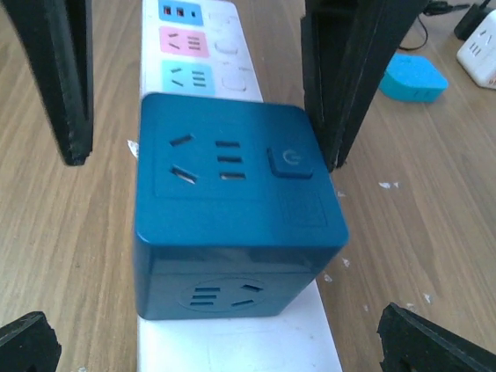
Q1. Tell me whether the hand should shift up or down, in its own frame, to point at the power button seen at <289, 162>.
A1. Up

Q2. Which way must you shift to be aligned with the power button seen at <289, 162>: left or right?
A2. Right

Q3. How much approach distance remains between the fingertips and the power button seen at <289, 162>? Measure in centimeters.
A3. Roughly 2.9 cm

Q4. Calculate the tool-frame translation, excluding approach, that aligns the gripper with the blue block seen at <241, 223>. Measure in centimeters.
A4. Right by 0.6 cm / up by 2.9 cm

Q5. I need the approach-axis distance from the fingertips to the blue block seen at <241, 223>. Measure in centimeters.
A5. Roughly 0.9 cm

